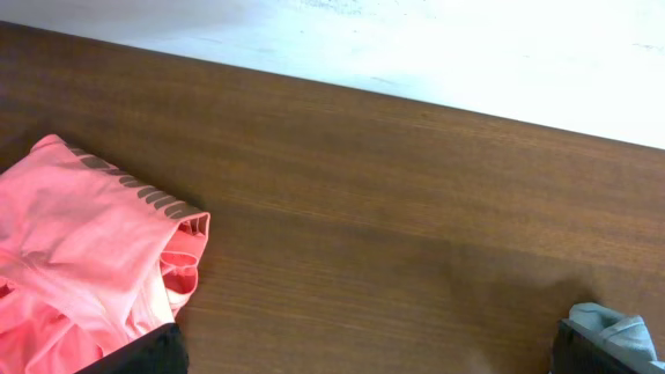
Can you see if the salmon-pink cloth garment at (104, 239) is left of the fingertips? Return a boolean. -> true
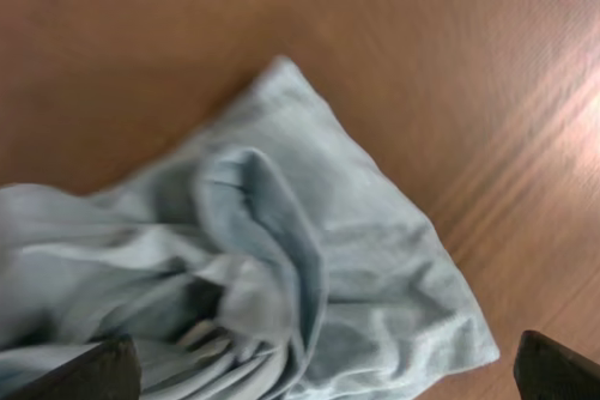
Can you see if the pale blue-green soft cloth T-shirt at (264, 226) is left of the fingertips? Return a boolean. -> true
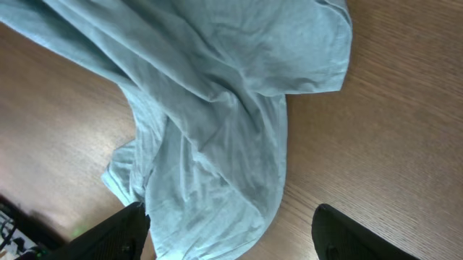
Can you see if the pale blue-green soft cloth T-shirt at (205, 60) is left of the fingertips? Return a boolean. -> true
